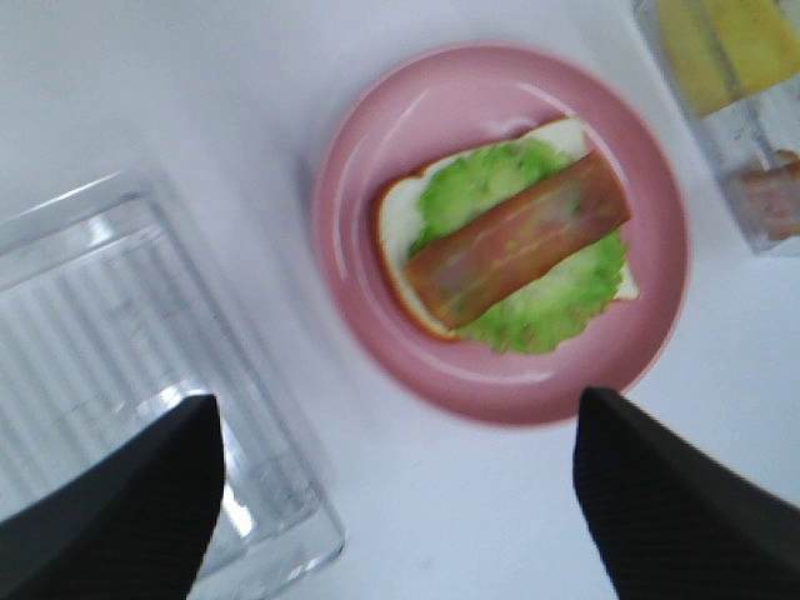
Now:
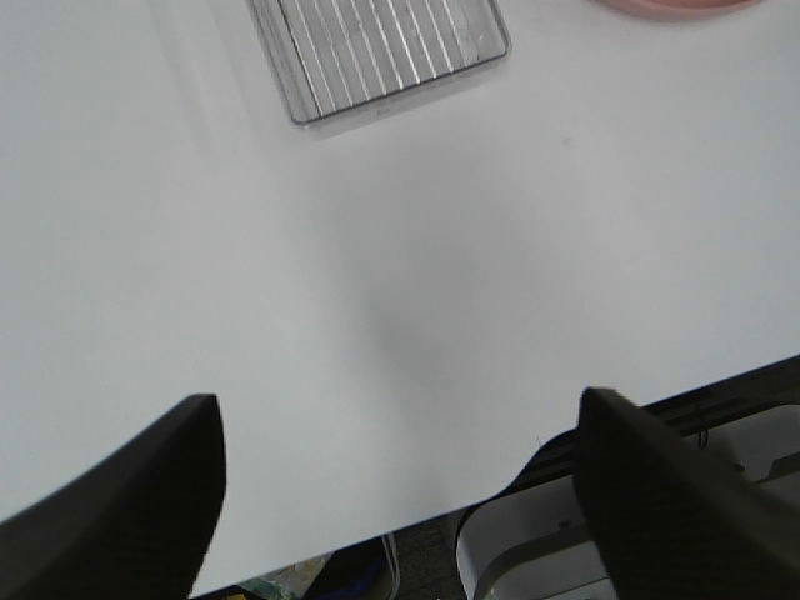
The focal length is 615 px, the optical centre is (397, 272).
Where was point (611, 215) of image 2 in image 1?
out of view
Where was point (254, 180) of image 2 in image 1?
out of view
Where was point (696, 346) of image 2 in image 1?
out of view
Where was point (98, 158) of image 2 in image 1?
out of view
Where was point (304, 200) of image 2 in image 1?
out of view
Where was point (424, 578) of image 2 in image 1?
out of view
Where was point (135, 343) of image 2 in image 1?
out of view
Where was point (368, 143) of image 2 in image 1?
out of view
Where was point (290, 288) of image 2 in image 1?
out of view
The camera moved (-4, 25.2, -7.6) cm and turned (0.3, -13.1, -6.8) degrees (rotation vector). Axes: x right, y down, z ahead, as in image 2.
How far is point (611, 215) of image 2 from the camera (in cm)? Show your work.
Same point in image 1: out of view, so can't triangulate
Depth by eye ≈ 39.3 cm
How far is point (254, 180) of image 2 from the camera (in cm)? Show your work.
Same point in image 1: out of view, so can't triangulate
Depth by eye ≈ 39.4 cm
